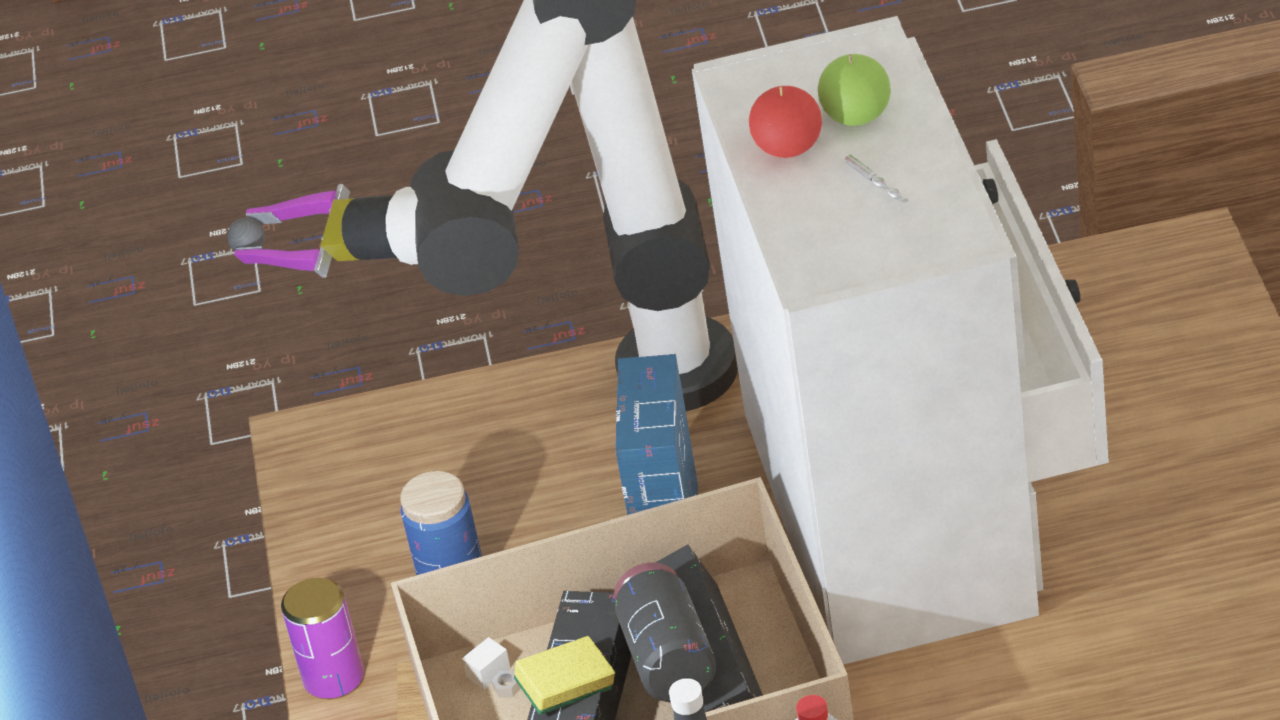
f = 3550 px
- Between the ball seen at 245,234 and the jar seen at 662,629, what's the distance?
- ~0.67 metres.
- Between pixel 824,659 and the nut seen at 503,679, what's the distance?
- ~0.35 metres.
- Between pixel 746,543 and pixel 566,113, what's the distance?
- ~2.26 metres.
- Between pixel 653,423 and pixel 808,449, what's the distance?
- ~0.27 metres.
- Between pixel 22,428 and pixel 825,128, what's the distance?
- ~0.94 metres.
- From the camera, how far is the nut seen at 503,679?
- ~3.69 metres.
